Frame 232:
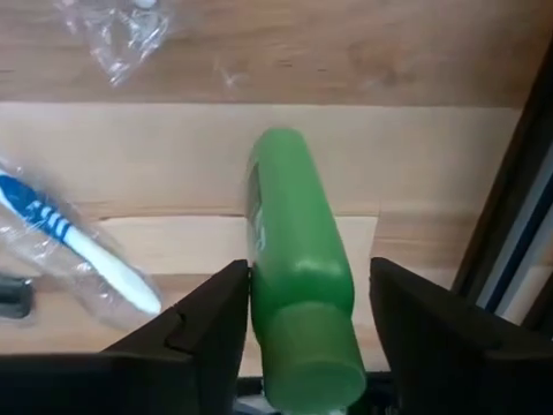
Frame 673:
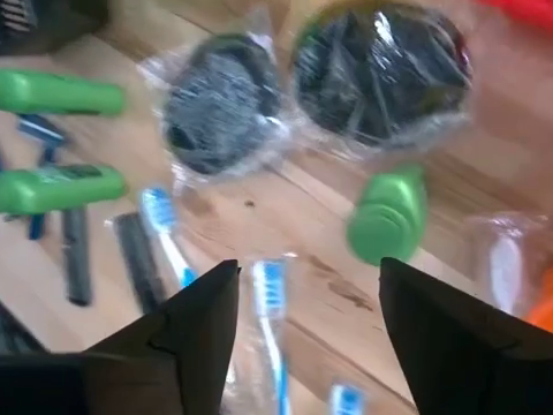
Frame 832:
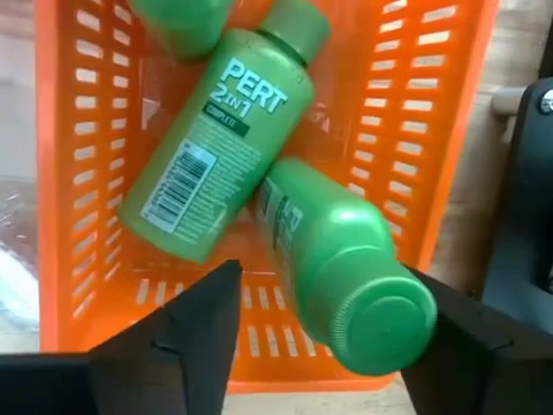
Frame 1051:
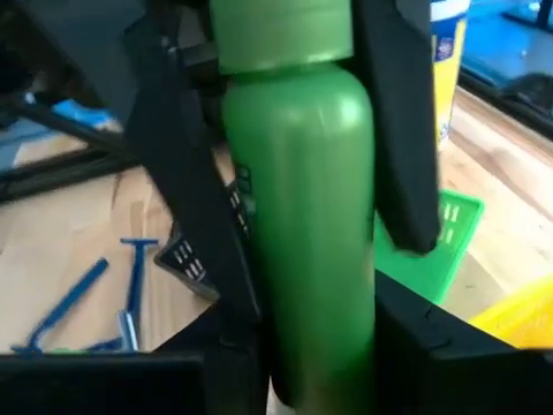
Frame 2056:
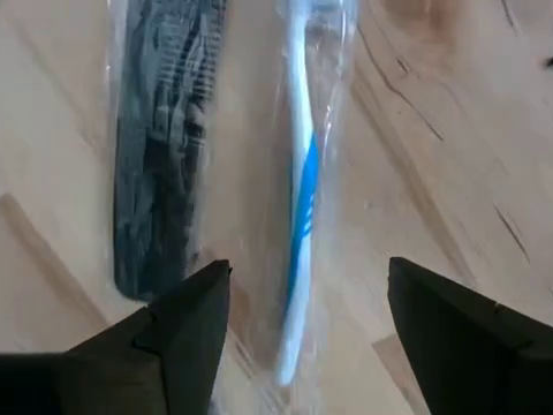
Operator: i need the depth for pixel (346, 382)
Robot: 5.6 inches
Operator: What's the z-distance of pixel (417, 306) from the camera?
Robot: 3.4 inches
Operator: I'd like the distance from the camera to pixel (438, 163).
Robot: 4.7 inches
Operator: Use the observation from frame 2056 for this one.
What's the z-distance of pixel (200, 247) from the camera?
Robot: 5.4 inches
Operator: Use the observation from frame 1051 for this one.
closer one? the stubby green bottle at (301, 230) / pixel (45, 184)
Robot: the stubby green bottle at (301, 230)
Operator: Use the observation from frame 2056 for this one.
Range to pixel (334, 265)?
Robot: 5.2 inches
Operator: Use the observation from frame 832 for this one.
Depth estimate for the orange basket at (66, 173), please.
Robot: 3.9 inches
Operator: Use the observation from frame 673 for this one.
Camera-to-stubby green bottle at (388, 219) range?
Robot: 4.9 inches
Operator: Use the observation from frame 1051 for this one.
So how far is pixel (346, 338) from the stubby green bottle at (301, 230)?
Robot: 1.0 inches
